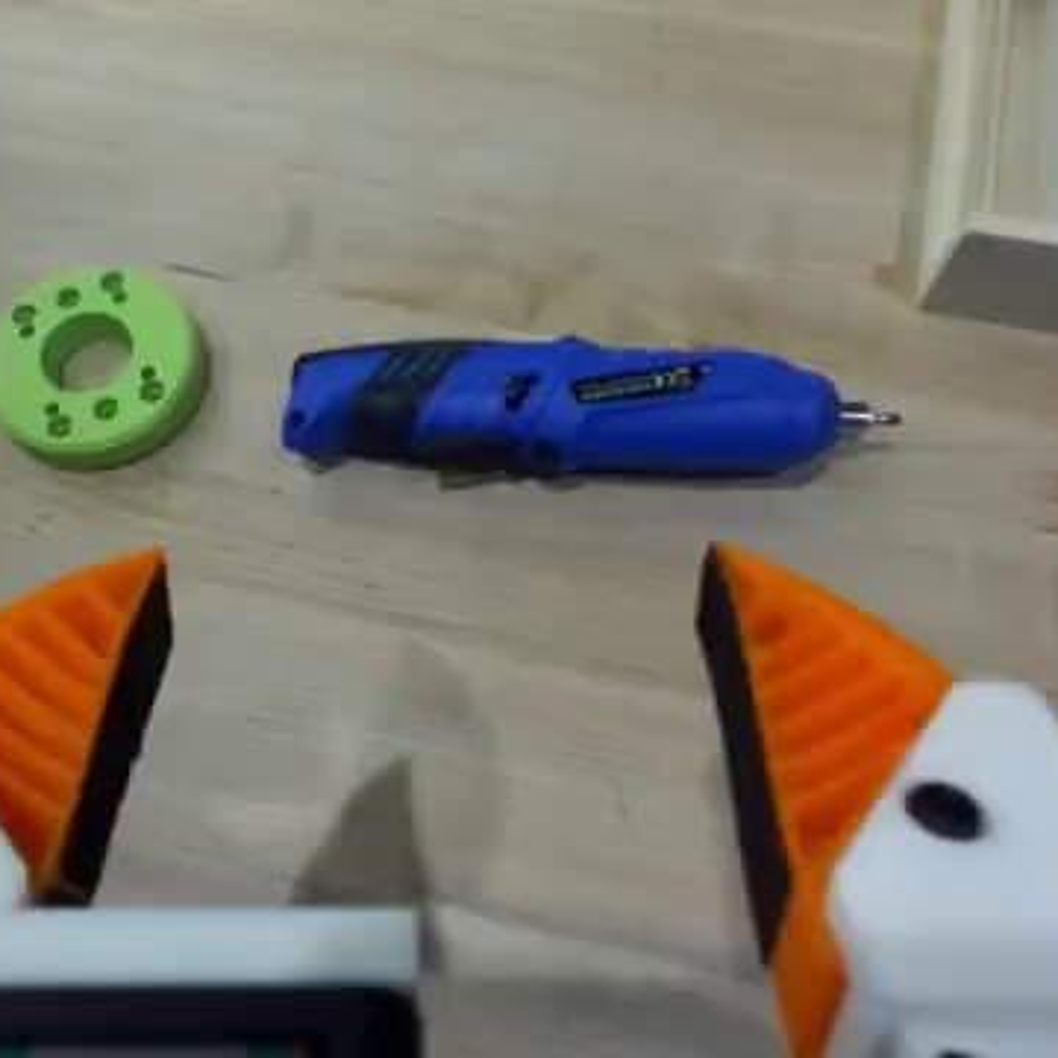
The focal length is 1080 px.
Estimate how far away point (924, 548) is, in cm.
39.9
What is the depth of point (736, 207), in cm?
46.5
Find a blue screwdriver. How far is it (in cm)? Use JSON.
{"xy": [565, 407], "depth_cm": 38.7}
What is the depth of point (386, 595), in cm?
40.8
